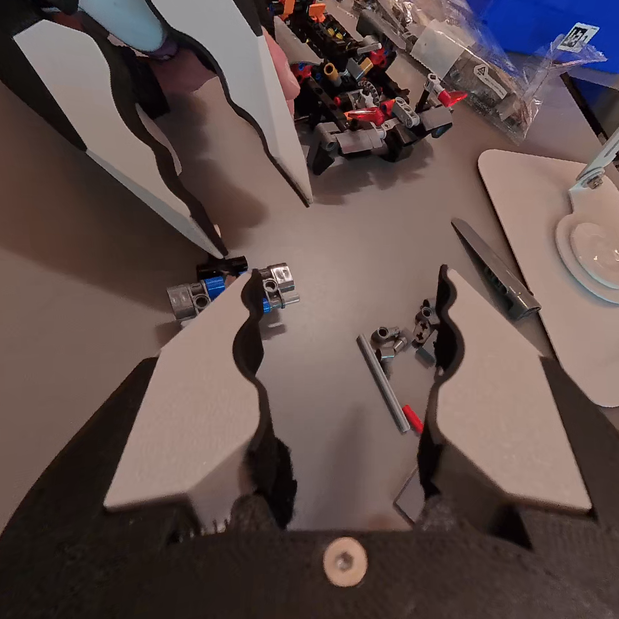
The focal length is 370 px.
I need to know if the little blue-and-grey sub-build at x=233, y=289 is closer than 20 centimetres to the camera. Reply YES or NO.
YES.

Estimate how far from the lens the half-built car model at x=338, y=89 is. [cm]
Its depth is about 27 centimetres.

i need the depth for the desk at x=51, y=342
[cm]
Roughly 17 centimetres.

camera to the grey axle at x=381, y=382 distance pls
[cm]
Roughly 19 centimetres from the viewpoint.

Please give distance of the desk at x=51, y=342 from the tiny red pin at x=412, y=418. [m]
About 0.17 metres, straight-line.

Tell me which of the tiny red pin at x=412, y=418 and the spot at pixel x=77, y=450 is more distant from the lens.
The tiny red pin at x=412, y=418.

